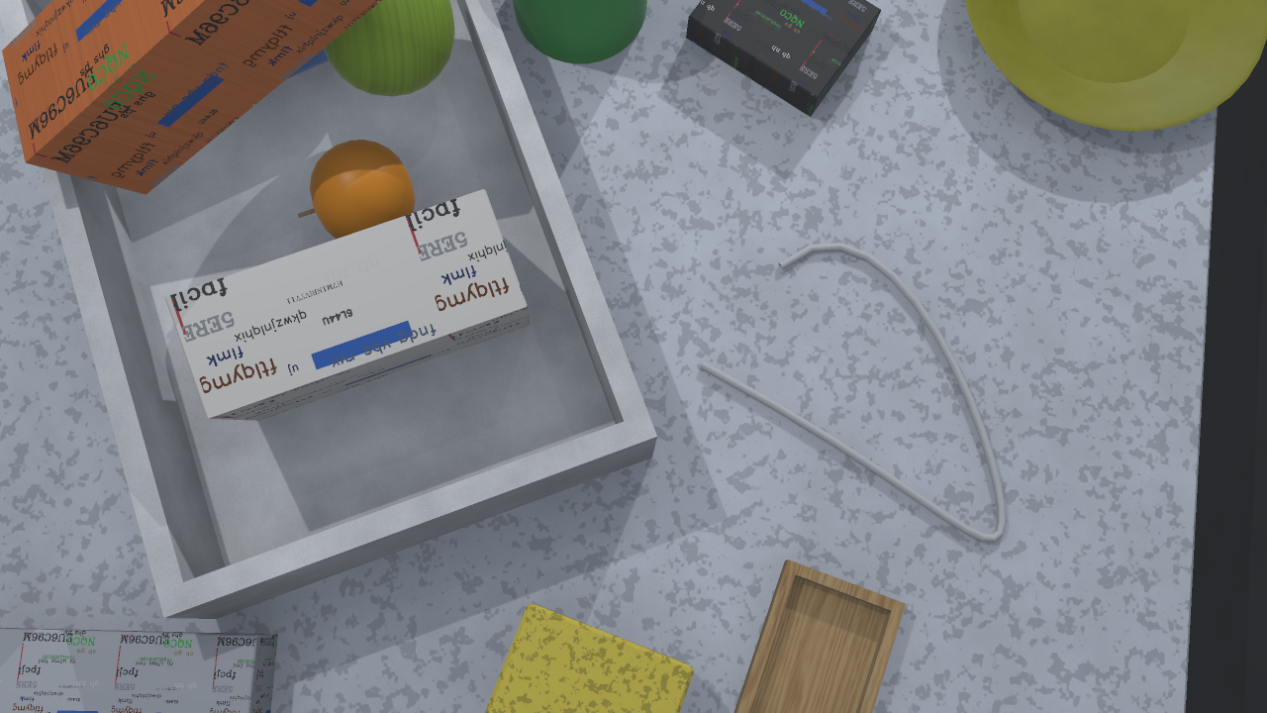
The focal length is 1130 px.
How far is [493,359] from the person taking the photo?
66.3 cm

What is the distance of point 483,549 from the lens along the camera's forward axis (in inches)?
25.19

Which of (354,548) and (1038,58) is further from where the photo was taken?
(1038,58)

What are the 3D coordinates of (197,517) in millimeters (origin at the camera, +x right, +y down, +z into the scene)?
(-238, 88, 615)

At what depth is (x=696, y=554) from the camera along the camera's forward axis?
64.1 centimetres

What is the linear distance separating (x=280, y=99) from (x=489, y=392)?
0.750ft

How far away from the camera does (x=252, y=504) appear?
64.0 centimetres

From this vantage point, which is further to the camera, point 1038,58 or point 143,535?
point 1038,58

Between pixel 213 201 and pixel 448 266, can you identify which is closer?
pixel 448 266

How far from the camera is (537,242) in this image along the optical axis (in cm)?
68.0

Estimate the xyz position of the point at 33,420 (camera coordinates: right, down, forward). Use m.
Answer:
(-0.347, 0.037, 0.652)

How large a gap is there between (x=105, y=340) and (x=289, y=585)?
0.16 m

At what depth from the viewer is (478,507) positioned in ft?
1.93

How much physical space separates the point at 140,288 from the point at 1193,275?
2.064ft

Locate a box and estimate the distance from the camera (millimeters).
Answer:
[785, 42], 687 millimeters

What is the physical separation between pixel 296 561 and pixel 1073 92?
1.751ft

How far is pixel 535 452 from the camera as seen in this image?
0.65 m

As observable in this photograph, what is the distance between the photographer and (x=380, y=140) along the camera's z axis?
693 millimetres
